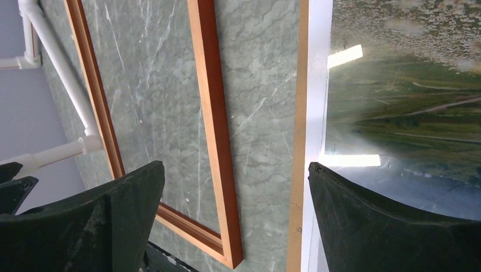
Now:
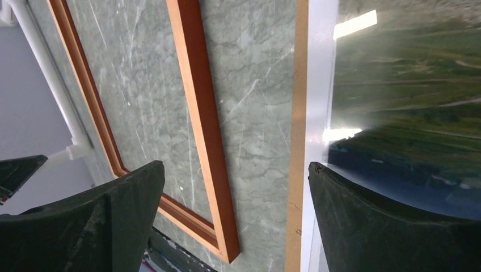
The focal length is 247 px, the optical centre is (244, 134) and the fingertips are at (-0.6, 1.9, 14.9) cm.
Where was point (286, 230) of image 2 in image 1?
[288, 231]
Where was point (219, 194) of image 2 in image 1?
[227, 199]
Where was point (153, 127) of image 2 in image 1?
[164, 142]
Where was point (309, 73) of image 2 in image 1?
[308, 92]
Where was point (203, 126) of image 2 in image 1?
[216, 137]
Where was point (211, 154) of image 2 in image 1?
[221, 163]
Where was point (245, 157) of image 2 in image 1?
[252, 165]
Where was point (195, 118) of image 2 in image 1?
[210, 130]
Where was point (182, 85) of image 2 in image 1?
[198, 102]
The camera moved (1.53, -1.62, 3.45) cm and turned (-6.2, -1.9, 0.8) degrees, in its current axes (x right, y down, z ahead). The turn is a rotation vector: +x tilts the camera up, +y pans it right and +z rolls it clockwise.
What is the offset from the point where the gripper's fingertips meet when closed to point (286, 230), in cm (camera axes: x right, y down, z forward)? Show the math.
Same point in image 1: (288, 231)
Lens distortion: small
Without the rotation = (288, 231) rotated by (6.2, 1.9, -0.8) degrees = (296, 201)
Parallax in y = 201 − 230 = -29 px
Pixels from centre = 201 − 134 = 67 px
Depth = (focal length × move down − pixels from centre × move ahead) / parallax = (247 × (-1.62) − 67 × 3.45) / (-29) = (-400.14 − 231.15) / (-29) = -631.29 / (-29) = 21.8 cm
Right of the camera = (x − centre x) × depth / focal length = (286 − 244) × 21.8 / 247 = 3.7 cm
Down from the camera = (y − centre y) × depth / focal length = (230 − 134) × 21.8 / 247 = 8.5 cm
Offset = (right, down, depth) − fingertips = (3.7, 8.5, 21.8) − (-0.6, 1.9, 14.9) = (4.3, 6.6, 6.9) cm
Is that point where the fingertips would close? no
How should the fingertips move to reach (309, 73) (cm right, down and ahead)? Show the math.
Same point in image 1: (308, 92)
Lens distortion: small
Without the rotation = (308, 92) rotated by (6.2, 1.9, -0.8) degrees = (318, 62)
Parallax in y = 62 − 73 = -11 px
Pixels from centre = 62 − 134 = -72 px
Depth = (focal length × move down − pixels from centre × move ahead) / parallax = (247 × (-1.62) − (-72) × 3.45) / (-11) = (-400.14 − (-248.4)) / (-11) = -151.74 / (-11) = 13.8 cm
Right of the camera = (x − centre x) × depth / focal length = (309 − 244) × 13.8 / 247 = 3.6 cm
Down from the camera = (y − centre y) × depth / focal length = (73 − 134) × 13.8 / 247 = -3.4 cm
Offset = (right, down, depth) − fingertips = (3.6, -3.4, 13.8) − (-0.6, 1.9, 14.9) = (4.2, -5.3, -1.1) cm
Is that point where the fingertips would close? no
